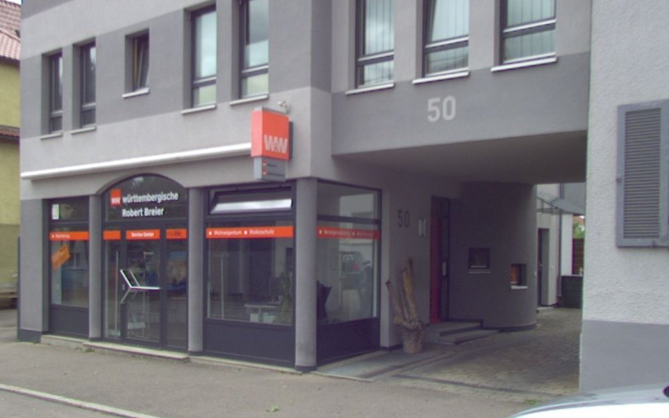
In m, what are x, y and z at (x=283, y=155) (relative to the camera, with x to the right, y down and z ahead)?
(-0.73, -0.72, 9.83)

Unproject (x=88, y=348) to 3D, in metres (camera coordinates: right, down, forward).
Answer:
(-4.52, 2.49, 12.25)

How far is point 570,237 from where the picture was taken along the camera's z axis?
66.3 feet

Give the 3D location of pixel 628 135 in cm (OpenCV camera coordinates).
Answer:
(293, -70, 743)

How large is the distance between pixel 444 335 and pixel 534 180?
3.61 metres

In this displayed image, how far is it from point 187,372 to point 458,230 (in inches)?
254

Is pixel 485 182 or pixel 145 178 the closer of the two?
pixel 145 178

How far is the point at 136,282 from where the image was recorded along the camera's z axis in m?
13.1

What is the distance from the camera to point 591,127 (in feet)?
25.1

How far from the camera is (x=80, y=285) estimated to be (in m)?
14.3

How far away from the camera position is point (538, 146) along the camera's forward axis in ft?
32.1

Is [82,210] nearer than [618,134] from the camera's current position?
No

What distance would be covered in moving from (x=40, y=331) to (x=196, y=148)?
5494 mm

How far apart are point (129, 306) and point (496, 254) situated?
26.1 ft

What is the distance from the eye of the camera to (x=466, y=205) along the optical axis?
46.7 feet

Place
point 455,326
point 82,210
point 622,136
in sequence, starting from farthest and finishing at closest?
point 82,210 → point 455,326 → point 622,136

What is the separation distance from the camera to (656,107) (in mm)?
7362

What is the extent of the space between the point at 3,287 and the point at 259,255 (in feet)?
29.4

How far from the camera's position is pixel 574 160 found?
36.6 ft

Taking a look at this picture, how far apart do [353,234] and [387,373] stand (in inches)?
89.3

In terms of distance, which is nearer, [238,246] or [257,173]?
[257,173]

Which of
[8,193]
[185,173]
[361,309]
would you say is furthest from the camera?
[8,193]

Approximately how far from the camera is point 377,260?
11.9m
